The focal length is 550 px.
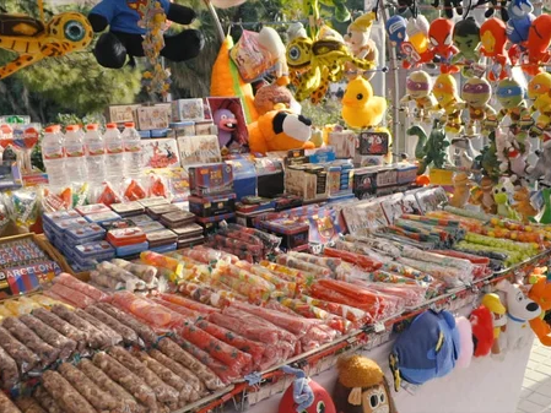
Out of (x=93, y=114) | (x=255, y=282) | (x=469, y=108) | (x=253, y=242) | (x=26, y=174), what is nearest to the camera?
(x=255, y=282)

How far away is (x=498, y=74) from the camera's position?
13.4ft

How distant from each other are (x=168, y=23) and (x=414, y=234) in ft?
8.81

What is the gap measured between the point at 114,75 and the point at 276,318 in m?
11.2

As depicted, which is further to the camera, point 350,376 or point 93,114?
point 93,114

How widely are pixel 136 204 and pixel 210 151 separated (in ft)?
4.37

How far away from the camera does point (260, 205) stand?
3.26 meters

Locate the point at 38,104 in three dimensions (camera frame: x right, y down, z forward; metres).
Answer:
(-6.46, -2.78, 15.29)

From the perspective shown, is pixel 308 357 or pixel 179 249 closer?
pixel 308 357

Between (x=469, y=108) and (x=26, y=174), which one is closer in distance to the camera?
(x=26, y=174)

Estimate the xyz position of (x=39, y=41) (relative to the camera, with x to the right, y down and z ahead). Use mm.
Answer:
(-1571, -1105, 3739)

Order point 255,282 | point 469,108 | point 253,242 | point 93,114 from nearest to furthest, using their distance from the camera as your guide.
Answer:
point 255,282
point 253,242
point 469,108
point 93,114

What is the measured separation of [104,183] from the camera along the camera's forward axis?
11.6 feet

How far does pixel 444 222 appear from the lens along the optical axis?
3.37 m

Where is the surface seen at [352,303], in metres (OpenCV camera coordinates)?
(0.32, 0.40, 2.28)

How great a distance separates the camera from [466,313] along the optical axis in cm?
274

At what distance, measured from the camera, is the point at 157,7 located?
13.2 ft

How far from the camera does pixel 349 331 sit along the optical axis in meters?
2.11

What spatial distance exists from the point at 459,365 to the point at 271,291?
37.2 inches

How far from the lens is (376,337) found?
7.44ft

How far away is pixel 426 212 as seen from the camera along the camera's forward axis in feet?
12.5

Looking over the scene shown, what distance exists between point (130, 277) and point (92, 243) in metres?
0.49

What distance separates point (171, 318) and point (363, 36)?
3.87 metres
